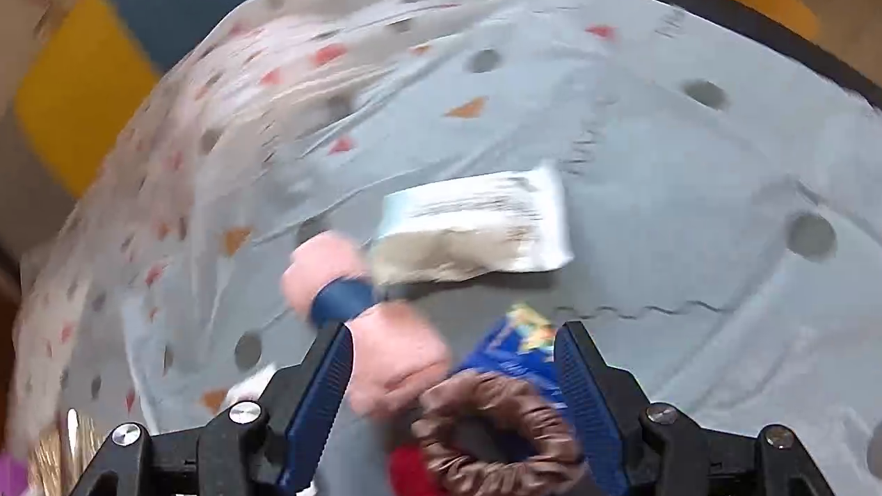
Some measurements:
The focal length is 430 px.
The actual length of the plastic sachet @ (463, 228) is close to 0.099 m.
